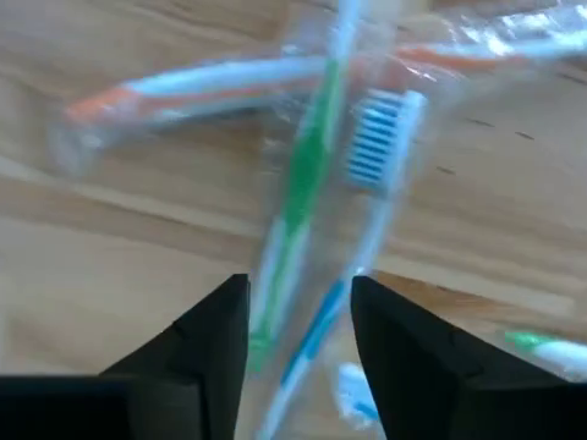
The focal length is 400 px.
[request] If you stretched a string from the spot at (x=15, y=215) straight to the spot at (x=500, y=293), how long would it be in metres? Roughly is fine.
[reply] 0.19
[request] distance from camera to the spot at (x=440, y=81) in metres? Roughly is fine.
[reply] 0.13
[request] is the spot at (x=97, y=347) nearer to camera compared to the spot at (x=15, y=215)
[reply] No
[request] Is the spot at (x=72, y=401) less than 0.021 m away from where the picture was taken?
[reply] No
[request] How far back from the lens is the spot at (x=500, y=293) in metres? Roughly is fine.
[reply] 0.17
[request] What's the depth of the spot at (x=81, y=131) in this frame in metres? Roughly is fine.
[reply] 0.12
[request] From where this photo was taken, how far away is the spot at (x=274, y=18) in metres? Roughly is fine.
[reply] 0.11
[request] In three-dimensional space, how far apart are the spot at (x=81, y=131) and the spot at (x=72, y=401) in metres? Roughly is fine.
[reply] 0.11
